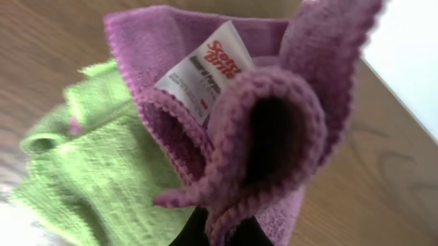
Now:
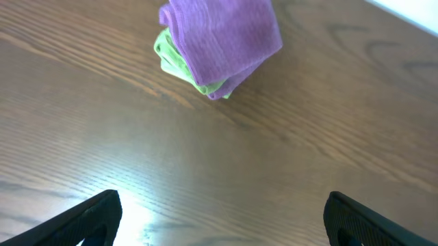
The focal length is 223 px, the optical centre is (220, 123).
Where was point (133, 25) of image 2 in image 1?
[6, 63]
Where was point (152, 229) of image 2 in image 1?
out of view
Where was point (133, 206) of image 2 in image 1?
out of view
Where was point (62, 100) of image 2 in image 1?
out of view
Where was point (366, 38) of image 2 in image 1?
[382, 147]
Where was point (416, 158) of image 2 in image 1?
out of view
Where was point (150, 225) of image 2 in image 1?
out of view
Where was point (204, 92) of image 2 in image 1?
out of view
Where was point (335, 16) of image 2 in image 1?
[356, 112]
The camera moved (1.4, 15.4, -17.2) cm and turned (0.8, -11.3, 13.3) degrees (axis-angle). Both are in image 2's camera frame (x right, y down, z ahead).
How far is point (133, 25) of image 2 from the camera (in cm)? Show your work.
Match in image 1: (6, 63)
Lens distortion: small
With the camera's turn undone = (6, 63) rotated by (-0.8, 11.3, -13.3) degrees = (72, 113)
Disparity in y = 113 − 25 = 88 px
Pixels from centre = 113 − 123 = -10 px
Depth = (focal length × move down − pixels from centre × move ahead) / disparity = (223 × 15.4 − (-10) × (-17.2)) / 88 = (3434.2 − 172) / 88 = 3262.2 / 88 = 37.1 cm
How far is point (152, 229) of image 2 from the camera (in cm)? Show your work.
Match in image 1: out of view, so can't triangulate
Depth ≈ 35.0 cm
